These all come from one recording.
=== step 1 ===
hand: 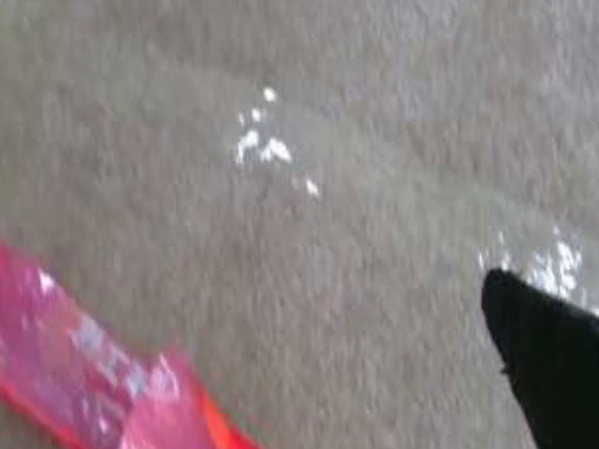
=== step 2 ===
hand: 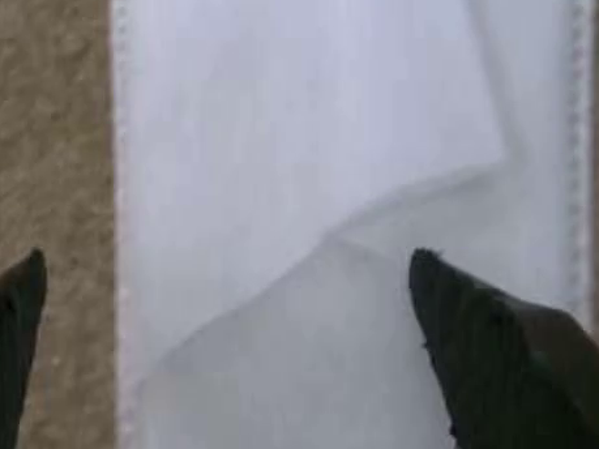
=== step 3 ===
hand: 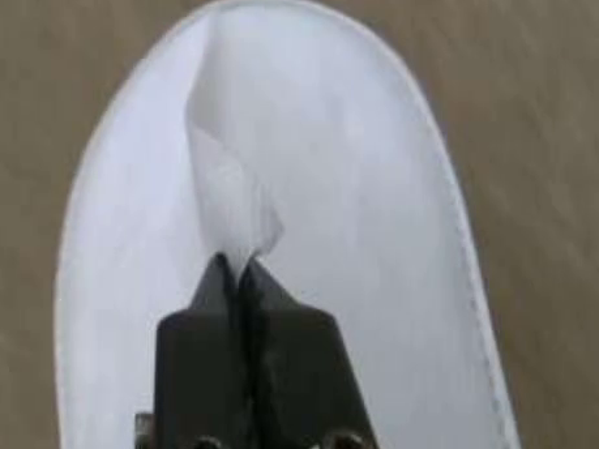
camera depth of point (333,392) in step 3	108mm
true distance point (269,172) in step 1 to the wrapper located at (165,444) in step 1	146mm
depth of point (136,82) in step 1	364mm
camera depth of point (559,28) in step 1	489mm
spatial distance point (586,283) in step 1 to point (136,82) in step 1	287mm
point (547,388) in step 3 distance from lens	222mm
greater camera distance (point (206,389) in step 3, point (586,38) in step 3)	Point (586,38) in step 3
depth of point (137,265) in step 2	149mm
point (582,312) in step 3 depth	233mm
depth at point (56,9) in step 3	344mm
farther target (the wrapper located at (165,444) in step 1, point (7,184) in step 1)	Point (7,184) in step 1
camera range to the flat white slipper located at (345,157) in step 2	154mm
